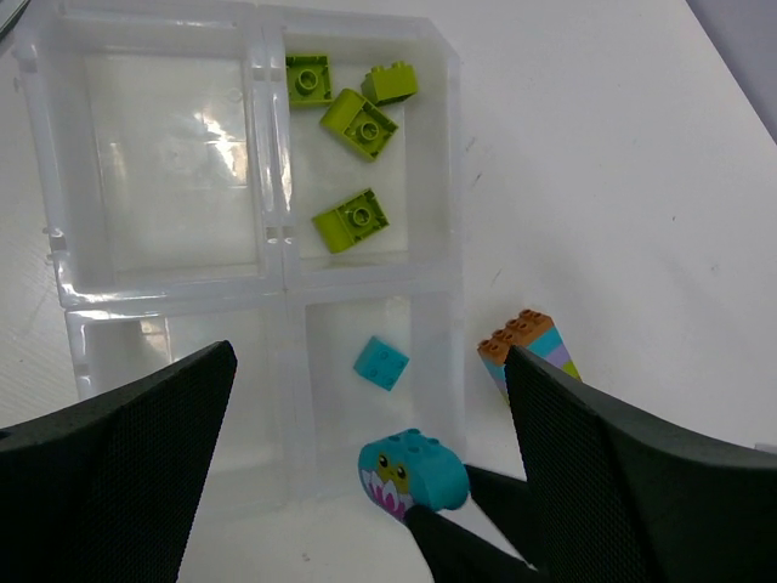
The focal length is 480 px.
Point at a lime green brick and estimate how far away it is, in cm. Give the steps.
Position in the image: (384, 85)
Edges: (361, 90), (416, 77)
Size in pixels = sqrt((416 - 361)**2 + (90 - 77)**2) = 57 px
Real size ~ 4.1 cm
Depth = focal length * real size / size in pixels = 480 * 4.1 / 57 = 34.5 cm
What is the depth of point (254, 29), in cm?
27.4
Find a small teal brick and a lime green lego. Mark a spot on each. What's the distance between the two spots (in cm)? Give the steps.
Small teal brick: pixel (381, 363), depth ~ 38.2 cm
Lime green lego: pixel (357, 218), depth ~ 36.4 cm
Difference across the image ~ 11.5 cm
Depth difference = 38.2 - 36.4 = 1.8 cm
Straight-line distance = sqrt(difference across the image**2 + depth difference**2) = sqrt(11.5**2 + 1.8**2) = 11.6 cm
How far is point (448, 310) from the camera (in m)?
0.331
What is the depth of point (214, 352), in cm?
13.4
